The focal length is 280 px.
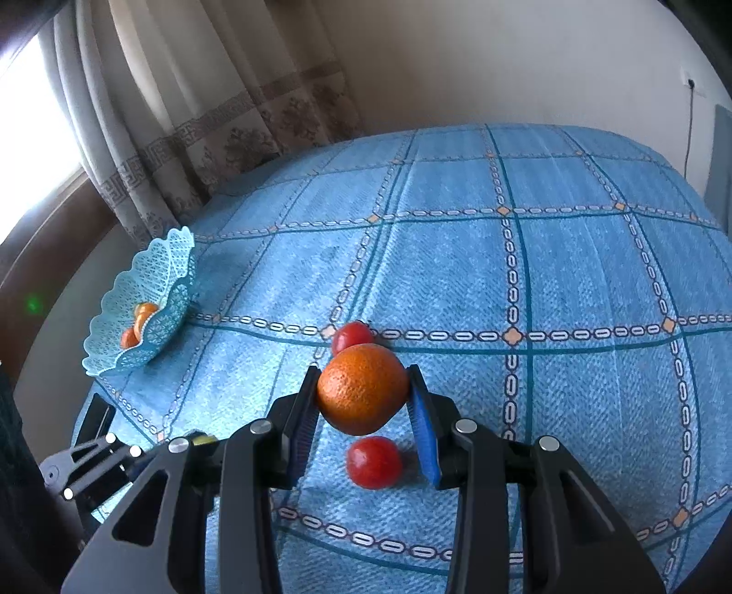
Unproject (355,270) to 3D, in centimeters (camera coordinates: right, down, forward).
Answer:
(-0.7, -2.6, 23.3)

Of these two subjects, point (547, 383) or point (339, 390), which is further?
point (547, 383)

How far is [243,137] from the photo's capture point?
537 mm

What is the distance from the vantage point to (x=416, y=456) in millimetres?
131

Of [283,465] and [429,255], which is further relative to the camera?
[429,255]

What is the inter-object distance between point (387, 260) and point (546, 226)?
0.142 metres

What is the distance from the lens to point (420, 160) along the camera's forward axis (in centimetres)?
33.0

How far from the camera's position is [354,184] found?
0.327 m

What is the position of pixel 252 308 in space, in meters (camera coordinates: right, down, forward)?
(-0.100, 0.006, 0.239)

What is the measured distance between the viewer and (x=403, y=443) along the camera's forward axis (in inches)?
5.41

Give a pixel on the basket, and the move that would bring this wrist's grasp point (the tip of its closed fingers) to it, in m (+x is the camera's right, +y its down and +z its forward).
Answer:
(151, 329), offset (-0.186, -0.012, 0.065)

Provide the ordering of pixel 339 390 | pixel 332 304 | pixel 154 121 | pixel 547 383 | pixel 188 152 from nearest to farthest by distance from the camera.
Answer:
pixel 339 390 → pixel 547 383 → pixel 332 304 → pixel 154 121 → pixel 188 152

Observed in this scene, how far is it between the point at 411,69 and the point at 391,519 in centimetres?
116.4

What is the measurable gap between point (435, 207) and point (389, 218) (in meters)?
0.046

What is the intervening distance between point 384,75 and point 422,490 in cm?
116.5

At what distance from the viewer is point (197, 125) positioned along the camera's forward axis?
40.1cm

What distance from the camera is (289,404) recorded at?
9.2cm

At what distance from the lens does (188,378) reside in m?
0.211
